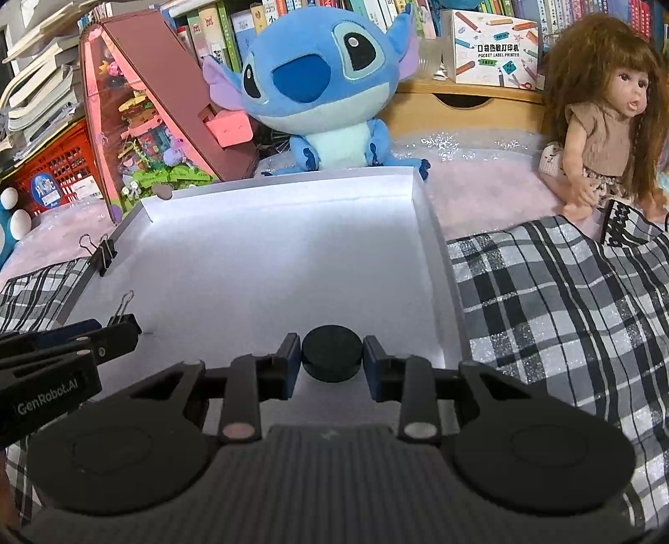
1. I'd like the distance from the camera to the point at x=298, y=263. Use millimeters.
236
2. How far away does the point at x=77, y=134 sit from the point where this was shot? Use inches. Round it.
12
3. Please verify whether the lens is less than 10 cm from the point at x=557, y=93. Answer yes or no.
no
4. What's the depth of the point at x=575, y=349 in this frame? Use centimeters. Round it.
14
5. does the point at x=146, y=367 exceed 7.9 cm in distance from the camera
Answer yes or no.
yes
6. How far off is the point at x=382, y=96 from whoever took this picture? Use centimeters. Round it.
24
